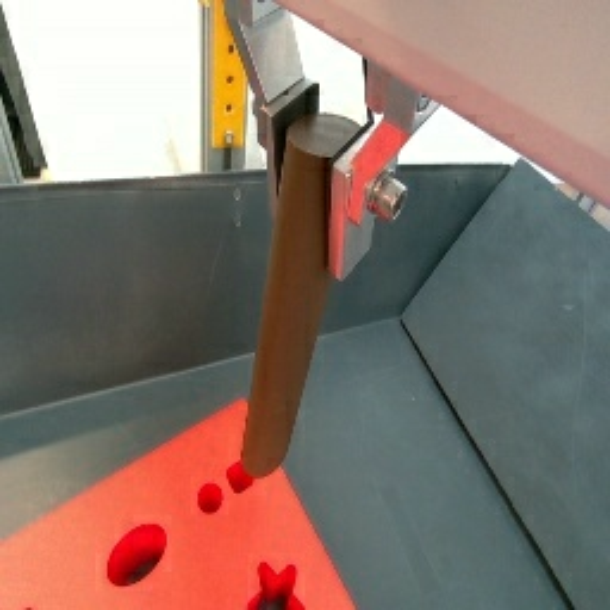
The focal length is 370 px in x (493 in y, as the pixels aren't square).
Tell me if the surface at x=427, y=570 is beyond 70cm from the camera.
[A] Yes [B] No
[B]
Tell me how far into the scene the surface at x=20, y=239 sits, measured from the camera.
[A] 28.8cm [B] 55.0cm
[A]
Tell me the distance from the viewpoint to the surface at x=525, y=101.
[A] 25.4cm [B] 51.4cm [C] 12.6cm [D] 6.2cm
[D]
